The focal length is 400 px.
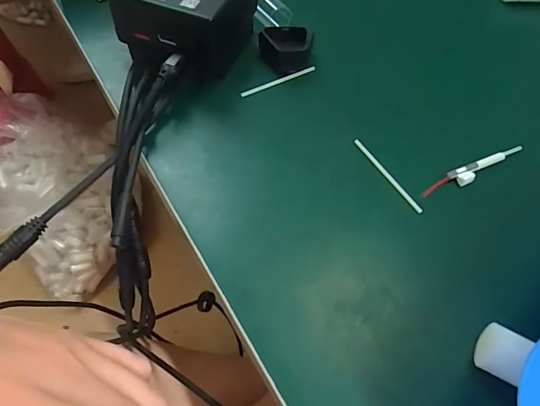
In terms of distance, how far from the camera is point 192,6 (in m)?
0.240

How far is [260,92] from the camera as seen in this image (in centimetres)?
27.2

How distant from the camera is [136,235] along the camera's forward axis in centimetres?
25.5

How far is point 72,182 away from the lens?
88.2 centimetres

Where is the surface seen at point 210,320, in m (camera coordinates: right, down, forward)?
(-0.090, 0.177, 0.597)

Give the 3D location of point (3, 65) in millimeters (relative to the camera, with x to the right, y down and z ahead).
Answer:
(-729, -376, 1081)

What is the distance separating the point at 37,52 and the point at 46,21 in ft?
0.387

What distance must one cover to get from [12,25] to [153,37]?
58.10 inches

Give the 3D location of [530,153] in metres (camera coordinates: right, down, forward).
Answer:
(0.167, -0.032, 0.254)

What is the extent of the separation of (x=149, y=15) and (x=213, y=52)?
4.4cm

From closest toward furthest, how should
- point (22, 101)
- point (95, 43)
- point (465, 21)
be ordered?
point (95, 43)
point (465, 21)
point (22, 101)

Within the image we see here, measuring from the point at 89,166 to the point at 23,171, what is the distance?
16.3 centimetres

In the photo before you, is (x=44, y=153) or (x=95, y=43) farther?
(x=44, y=153)

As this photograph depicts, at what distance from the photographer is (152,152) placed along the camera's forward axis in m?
0.246

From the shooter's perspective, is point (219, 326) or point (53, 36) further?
point (53, 36)

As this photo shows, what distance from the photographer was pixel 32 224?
0.704 ft

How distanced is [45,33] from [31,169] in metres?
0.691

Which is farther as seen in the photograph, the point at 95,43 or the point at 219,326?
the point at 219,326

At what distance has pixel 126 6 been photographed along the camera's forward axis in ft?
0.823

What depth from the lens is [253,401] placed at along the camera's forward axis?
1.117ft

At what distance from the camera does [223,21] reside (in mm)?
248

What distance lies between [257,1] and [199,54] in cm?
7.7

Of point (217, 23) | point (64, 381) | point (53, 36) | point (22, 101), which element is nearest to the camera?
point (64, 381)
